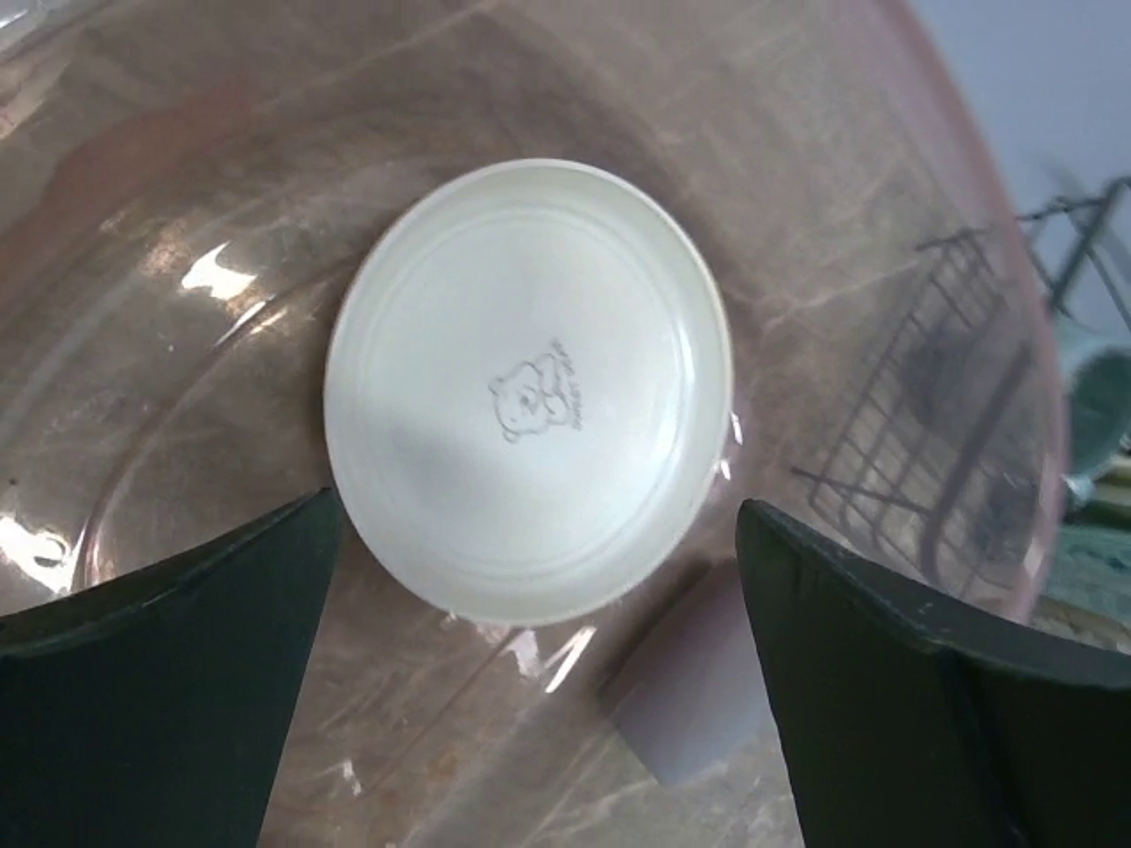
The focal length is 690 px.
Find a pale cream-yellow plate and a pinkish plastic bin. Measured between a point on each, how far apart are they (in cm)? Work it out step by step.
Pale cream-yellow plate: pixel (532, 391), depth ≈ 31.8 cm
Pinkish plastic bin: pixel (161, 212), depth ≈ 25.1 cm
Offset in the image plane ≈ 14.7 cm
Depth offset = 31.8 - 25.1 = 6.7 cm
Straight-line distance = √(offset in the image plane² + depth offset²) = √(14.7² + 6.7²) = 16.2 cm
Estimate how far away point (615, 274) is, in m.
0.33
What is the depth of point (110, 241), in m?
0.24
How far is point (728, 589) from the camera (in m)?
0.36
